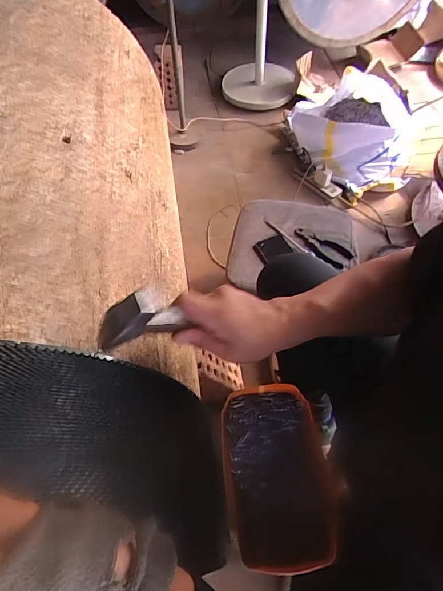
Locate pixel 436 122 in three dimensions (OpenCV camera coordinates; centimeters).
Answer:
(77.1, -62.2, 135.8)

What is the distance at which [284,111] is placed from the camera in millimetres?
1455

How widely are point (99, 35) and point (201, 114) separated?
2.944 feet

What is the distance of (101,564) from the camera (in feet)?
0.724

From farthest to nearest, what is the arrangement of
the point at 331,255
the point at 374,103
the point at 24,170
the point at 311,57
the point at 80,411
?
the point at 311,57 > the point at 374,103 > the point at 331,255 > the point at 24,170 > the point at 80,411

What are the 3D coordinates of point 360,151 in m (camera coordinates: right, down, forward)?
(0.445, -0.460, 1.212)

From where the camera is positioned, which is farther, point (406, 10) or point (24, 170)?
point (406, 10)

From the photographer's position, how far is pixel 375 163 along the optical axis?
1246 millimetres

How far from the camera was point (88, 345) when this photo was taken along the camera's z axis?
369 mm

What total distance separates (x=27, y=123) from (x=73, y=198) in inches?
4.76

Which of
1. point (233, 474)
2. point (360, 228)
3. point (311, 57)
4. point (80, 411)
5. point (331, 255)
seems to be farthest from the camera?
point (311, 57)

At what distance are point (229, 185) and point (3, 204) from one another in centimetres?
98.0

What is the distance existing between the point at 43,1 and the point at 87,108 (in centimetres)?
26.1

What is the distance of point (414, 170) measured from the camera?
4.110 ft

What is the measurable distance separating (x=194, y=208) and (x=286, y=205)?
1.272 ft

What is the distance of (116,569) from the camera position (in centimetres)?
22.6

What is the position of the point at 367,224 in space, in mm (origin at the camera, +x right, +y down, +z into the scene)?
(460, -224, 1195)

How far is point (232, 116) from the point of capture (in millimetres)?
1482

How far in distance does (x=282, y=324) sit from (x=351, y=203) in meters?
0.950

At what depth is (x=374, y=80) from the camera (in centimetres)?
122.9

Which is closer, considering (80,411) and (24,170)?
(80,411)

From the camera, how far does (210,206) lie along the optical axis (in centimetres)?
125.7

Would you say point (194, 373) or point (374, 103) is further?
point (374, 103)
